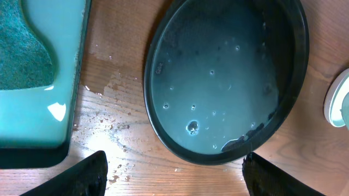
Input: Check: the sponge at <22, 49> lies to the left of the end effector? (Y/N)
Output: Y
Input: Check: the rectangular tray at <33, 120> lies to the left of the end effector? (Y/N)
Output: Y
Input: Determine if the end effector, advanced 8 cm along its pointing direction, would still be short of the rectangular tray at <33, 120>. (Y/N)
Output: Y
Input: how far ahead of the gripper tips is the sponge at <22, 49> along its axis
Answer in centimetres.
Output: 12.4 cm
